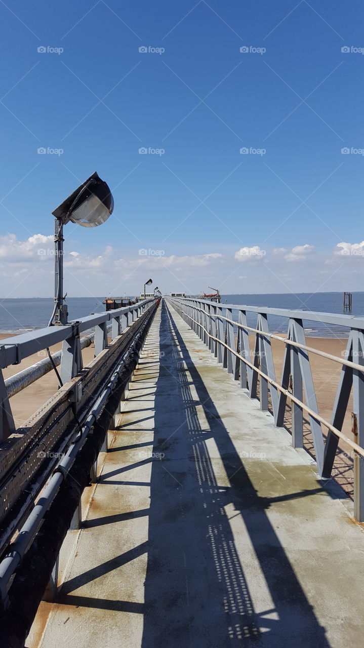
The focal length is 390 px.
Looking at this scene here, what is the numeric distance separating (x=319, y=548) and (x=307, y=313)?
1824mm

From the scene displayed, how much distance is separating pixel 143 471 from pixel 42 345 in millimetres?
1908

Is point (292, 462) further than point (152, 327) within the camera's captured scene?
No

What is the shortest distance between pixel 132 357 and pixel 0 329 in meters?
55.5

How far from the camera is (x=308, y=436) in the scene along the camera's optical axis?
848cm

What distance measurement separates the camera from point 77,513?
2.63 metres

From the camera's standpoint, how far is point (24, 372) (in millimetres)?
2176

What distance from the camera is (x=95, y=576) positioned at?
2.21 m

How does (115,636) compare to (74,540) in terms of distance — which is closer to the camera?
(115,636)

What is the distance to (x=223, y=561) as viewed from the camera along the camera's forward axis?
2.32 m

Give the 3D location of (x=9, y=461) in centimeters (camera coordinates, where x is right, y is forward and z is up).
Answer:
(-70, 160, -56)

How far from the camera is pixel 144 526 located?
8.73ft

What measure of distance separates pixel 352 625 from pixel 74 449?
1663 mm

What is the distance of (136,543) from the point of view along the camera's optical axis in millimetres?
2490

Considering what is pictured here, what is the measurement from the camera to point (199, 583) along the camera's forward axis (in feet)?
7.04

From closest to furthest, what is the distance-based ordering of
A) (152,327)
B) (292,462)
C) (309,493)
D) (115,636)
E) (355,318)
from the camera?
(115,636) → (355,318) → (309,493) → (292,462) → (152,327)

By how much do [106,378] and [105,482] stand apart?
100 cm

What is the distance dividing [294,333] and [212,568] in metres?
2.25

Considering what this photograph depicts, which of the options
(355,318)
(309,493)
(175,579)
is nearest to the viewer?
(175,579)

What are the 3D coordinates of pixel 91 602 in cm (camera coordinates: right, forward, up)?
(-47, 203, -145)

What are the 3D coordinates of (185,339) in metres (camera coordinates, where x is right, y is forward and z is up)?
(0.11, 13.94, -0.57)

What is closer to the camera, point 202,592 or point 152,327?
point 202,592

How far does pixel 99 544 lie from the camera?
8.20ft
